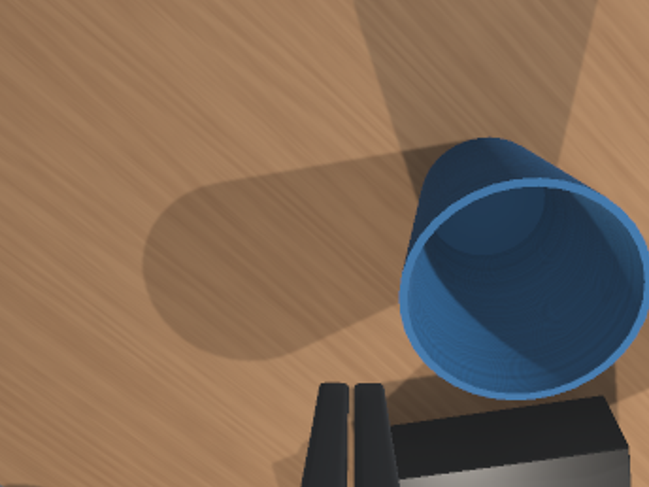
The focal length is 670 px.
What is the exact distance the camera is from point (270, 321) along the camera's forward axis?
0.359 m

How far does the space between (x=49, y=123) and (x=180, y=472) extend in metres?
0.215

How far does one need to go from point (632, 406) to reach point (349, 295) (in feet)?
0.564

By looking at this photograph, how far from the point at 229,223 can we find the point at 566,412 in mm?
206

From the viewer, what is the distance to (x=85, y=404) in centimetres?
39.1

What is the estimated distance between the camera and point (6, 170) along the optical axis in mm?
334

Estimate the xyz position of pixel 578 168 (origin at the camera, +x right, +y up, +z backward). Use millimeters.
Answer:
(121, 36, -312)

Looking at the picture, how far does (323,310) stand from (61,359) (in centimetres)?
14.8

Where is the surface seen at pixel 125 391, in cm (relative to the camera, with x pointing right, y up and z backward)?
(-11.1, -8.2, -38.5)

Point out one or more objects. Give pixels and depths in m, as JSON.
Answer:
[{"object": "cup", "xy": [519, 274], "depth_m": 0.309}]

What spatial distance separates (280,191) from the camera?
1.075 feet

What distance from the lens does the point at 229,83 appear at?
307mm

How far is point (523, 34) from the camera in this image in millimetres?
288

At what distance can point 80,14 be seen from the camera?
299mm

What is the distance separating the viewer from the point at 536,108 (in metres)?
0.301
